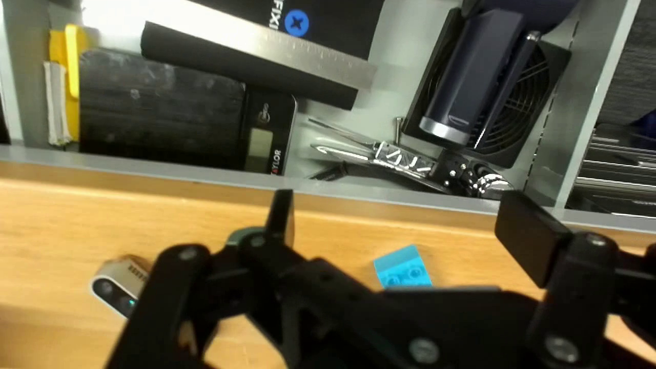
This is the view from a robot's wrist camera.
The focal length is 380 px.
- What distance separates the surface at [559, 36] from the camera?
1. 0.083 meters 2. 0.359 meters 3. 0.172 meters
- 2. 0.359 meters
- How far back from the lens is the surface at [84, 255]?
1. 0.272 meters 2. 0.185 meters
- 1. 0.272 meters
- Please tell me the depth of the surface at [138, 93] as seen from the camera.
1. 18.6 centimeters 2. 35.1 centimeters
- 2. 35.1 centimeters
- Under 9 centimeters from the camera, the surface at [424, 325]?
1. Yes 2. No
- 1. Yes
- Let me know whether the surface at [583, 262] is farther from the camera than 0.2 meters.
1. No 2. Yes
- 1. No
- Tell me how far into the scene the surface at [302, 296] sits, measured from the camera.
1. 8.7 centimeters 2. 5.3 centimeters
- 1. 8.7 centimeters
